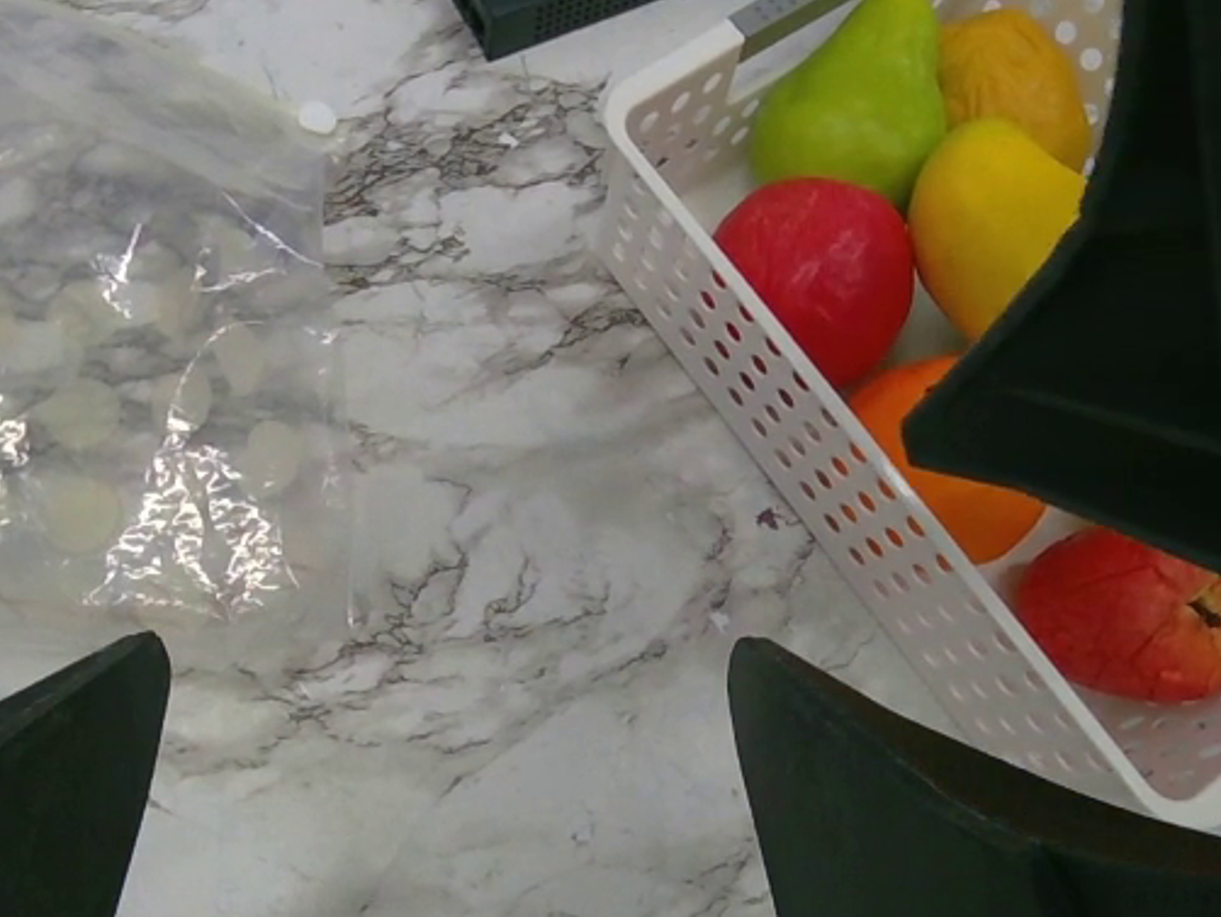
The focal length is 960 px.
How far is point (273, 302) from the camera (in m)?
0.386
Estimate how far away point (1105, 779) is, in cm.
28.6
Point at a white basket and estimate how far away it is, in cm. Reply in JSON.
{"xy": [1180, 767], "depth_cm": 29.4}
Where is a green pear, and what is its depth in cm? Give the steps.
Position in the image: (857, 117)
Opposite edges: (788, 73), (943, 103)
Apparent size = sqrt((943 - 788)^2 + (103 - 73)^2) = 158 px
True size ≈ 5.7 cm
Depth = focal length * true size / apparent size = 960 * 5.7 / 158 = 34.6 cm
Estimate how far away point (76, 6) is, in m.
0.416
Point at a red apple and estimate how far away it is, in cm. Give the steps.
Position in the image: (825, 251)
Opposite edges: (772, 184), (895, 337)
Apparent size = sqrt((895 - 772)^2 + (337 - 184)^2) = 196 px
True size ≈ 7.0 cm
Depth = focal length * true size / apparent size = 960 * 7.0 / 196 = 34.3 cm
